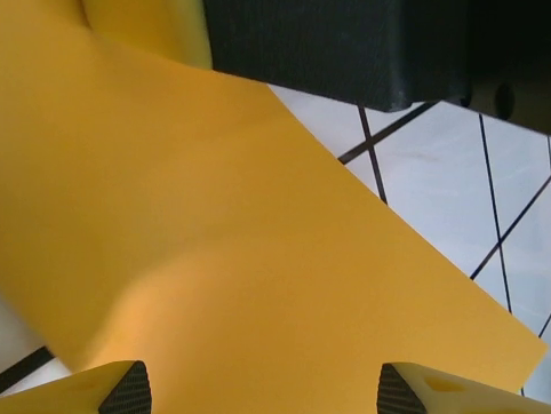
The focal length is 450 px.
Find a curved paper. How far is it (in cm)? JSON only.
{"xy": [271, 284], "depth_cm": 14.5}
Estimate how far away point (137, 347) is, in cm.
11.6
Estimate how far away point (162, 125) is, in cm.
11.7
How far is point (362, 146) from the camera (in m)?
0.174
